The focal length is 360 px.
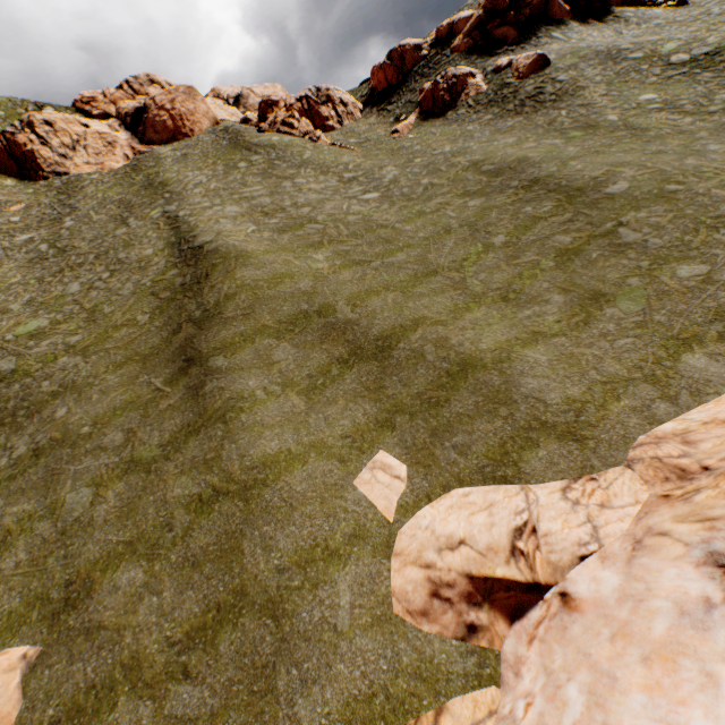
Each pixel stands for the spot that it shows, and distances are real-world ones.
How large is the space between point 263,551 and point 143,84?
77.2m

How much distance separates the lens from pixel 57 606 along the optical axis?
10.2 m

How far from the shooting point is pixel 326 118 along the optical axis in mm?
42969

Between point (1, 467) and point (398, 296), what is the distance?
58.3 feet

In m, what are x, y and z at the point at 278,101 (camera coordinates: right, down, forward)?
(-10.16, -31.45, 43.66)

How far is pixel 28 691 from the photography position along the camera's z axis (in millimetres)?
8977

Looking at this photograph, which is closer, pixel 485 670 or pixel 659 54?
pixel 485 670

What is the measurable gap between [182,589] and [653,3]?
65.7 metres

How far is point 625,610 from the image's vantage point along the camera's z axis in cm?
618

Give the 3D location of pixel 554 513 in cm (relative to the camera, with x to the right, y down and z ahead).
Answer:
(455, 358, 859)

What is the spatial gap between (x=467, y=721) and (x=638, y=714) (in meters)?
3.57

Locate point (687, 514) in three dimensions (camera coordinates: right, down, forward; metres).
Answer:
(6.35, 2.98, 7.09)

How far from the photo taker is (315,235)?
22.4 m

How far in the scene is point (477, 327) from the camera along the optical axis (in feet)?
46.4

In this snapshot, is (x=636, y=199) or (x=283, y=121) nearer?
(x=636, y=199)

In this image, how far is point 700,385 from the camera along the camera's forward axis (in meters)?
10.4

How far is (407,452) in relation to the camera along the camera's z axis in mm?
11391

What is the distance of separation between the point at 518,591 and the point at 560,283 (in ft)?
39.3

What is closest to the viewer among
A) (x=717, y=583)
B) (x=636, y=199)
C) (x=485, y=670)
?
(x=717, y=583)

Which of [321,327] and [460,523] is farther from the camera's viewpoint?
[321,327]

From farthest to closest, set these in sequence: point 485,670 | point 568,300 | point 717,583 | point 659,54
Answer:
1. point 659,54
2. point 568,300
3. point 485,670
4. point 717,583

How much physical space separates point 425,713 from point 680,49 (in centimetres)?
4430

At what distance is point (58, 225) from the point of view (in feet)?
97.9
